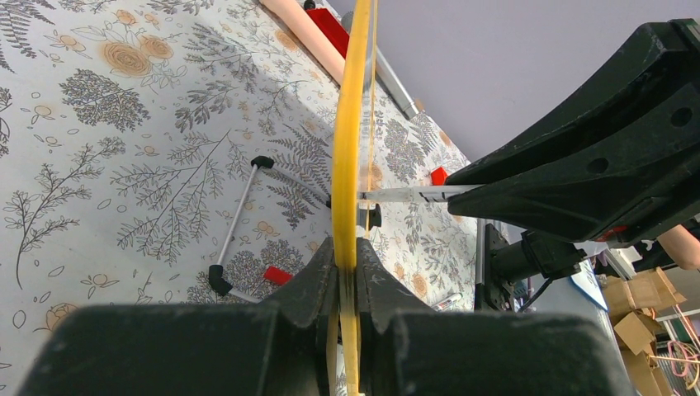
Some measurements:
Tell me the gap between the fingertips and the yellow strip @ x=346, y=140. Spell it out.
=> sixty-seven millimetres
